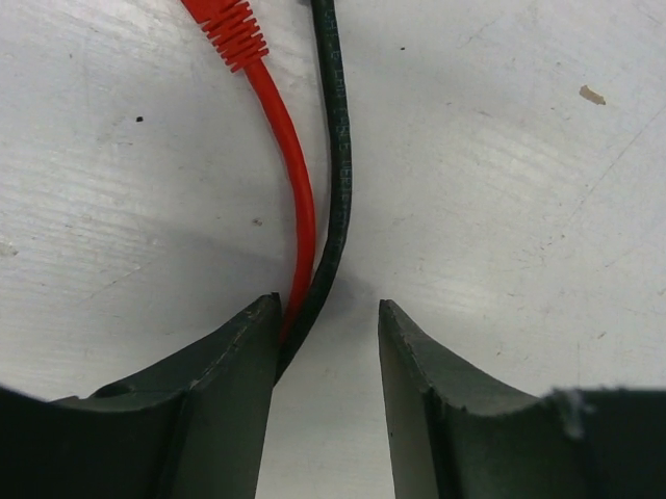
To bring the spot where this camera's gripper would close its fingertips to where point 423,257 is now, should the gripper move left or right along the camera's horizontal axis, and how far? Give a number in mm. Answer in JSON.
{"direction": "right", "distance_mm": 34}

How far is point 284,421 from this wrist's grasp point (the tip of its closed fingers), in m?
0.053

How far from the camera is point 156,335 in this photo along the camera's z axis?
14.6 centimetres

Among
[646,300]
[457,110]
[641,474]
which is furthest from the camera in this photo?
[646,300]

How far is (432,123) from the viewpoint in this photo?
0.474ft

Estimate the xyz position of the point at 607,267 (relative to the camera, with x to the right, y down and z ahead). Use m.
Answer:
(0.114, 0.008, 0.183)

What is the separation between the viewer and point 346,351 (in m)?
0.165

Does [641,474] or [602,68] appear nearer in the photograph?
[641,474]

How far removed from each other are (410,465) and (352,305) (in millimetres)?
86

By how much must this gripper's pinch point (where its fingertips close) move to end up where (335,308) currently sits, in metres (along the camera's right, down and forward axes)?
(0.003, 0.002, 0.009)

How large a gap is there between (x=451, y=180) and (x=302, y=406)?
0.099 m

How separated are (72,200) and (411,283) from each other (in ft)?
0.363

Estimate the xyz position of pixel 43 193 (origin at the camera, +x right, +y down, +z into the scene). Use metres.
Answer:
(-0.080, -0.015, 0.124)

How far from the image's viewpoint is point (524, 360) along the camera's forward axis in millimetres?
189

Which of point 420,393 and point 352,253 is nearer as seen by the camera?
point 420,393

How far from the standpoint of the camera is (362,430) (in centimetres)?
18.0

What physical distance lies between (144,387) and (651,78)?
0.619 feet

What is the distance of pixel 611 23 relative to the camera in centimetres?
14.8

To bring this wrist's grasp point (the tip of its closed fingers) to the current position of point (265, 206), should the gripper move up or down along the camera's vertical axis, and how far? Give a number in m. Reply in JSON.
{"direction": "up", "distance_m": 0.032}

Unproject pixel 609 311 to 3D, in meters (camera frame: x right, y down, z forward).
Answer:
(0.120, 0.027, 0.192)

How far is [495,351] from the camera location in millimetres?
183

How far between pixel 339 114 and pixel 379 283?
0.195 feet

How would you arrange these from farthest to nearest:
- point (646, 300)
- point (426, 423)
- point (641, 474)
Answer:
1. point (646, 300)
2. point (426, 423)
3. point (641, 474)

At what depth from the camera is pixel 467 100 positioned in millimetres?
145

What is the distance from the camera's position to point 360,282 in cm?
15.7

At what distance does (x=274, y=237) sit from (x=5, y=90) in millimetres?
79

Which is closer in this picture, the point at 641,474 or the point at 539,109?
the point at 641,474
